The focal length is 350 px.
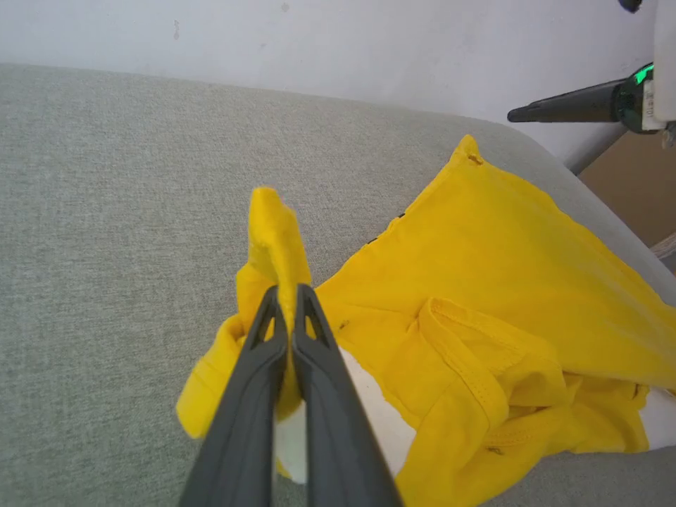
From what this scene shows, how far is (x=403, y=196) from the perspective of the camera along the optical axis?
0.280 meters

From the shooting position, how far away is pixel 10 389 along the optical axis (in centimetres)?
11.6

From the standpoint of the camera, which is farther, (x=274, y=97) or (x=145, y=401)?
(x=274, y=97)

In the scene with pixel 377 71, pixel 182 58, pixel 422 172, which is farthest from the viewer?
pixel 377 71

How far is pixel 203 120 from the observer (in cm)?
25.7

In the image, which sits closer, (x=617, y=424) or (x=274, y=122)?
(x=617, y=424)

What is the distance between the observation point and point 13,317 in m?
0.129

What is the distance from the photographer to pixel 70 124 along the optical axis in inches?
8.17

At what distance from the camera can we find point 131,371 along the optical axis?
0.137 metres

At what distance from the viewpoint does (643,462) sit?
238mm

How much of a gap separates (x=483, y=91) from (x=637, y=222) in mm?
603

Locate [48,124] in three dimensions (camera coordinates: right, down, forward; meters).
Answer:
(-0.184, -0.082, 0.201)

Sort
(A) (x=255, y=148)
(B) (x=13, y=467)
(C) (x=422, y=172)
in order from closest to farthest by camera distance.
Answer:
(B) (x=13, y=467)
(A) (x=255, y=148)
(C) (x=422, y=172)

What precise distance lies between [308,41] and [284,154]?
28.7cm

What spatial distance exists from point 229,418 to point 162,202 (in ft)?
0.543

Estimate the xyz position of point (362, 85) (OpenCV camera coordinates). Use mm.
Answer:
(39, -266, 553)

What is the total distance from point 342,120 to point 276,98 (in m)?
0.065

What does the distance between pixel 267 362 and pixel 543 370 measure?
0.151m

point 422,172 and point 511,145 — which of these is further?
point 511,145

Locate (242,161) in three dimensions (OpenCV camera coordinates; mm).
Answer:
(-67, -65, 239)

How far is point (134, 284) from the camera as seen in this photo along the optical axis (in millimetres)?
157

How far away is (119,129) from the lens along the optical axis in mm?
219
